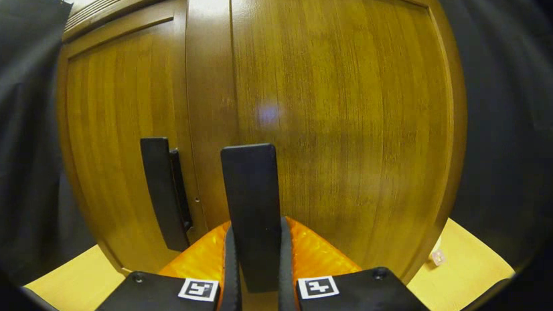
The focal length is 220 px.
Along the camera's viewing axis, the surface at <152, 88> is 19.2 centimetres out.
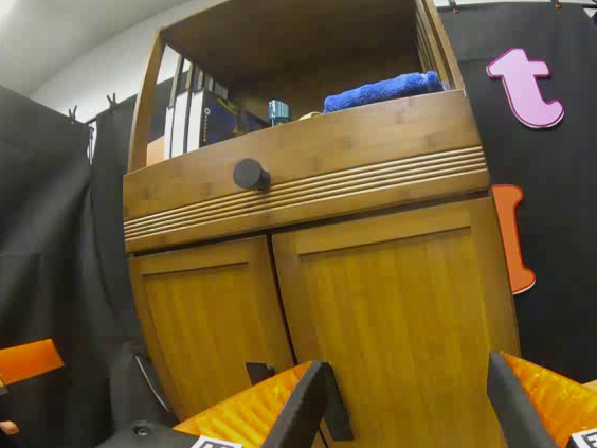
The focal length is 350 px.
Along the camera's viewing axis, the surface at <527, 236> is 73.6 centimetres out.
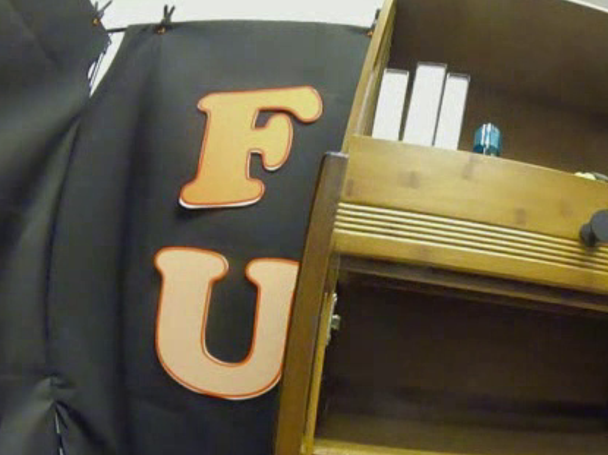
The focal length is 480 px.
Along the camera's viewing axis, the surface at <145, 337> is 91.7 centimetres out.
